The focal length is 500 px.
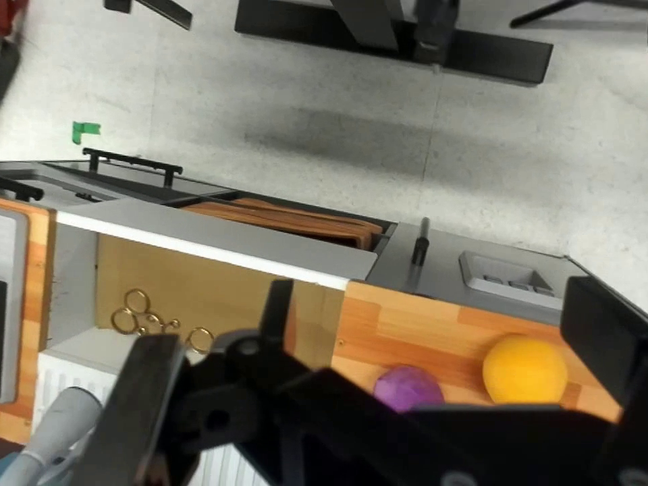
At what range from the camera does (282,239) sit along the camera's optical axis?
635 millimetres

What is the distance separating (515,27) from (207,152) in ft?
2.268

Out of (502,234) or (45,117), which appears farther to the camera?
(45,117)

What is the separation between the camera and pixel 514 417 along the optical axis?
92 millimetres

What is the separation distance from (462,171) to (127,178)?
66.7 cm

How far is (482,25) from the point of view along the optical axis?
3.121 feet

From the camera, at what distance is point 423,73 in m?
0.995

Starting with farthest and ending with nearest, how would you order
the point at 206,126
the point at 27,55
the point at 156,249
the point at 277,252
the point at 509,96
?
the point at 27,55, the point at 206,126, the point at 509,96, the point at 156,249, the point at 277,252

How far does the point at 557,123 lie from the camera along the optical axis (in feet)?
3.113

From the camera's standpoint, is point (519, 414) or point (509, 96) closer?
point (519, 414)

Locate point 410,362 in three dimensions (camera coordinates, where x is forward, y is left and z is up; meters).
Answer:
(0.466, -0.082, -0.114)

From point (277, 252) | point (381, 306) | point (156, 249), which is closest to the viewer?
point (381, 306)

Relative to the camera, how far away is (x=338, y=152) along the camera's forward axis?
1061 mm

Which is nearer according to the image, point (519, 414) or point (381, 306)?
point (519, 414)

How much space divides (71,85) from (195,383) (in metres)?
1.287

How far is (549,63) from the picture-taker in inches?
35.90

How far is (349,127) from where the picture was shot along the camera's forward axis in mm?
1047

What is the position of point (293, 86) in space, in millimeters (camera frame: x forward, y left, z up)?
(1063, 65, 334)

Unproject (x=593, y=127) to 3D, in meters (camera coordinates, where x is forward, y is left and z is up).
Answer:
(0.935, -0.520, 0.222)

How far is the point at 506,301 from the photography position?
20.30 inches

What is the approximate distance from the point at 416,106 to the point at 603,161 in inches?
14.91

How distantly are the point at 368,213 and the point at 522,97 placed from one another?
1.262ft

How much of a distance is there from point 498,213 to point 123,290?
2.361 feet
